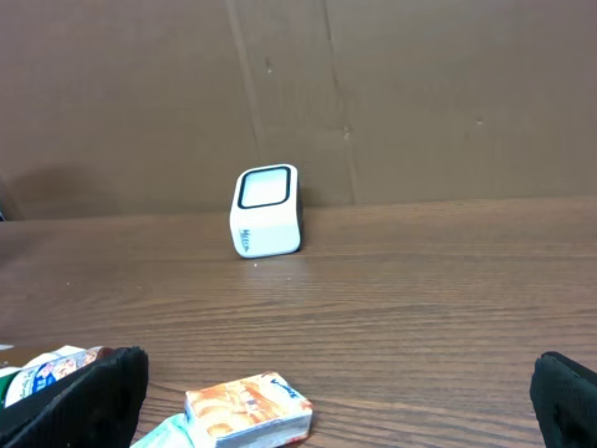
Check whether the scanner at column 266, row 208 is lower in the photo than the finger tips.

no

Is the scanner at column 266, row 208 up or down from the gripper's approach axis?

down

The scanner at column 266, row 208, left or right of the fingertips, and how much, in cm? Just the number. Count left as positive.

9.9

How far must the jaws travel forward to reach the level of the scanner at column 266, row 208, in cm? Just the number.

41.0

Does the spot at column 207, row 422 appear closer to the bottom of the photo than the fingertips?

yes

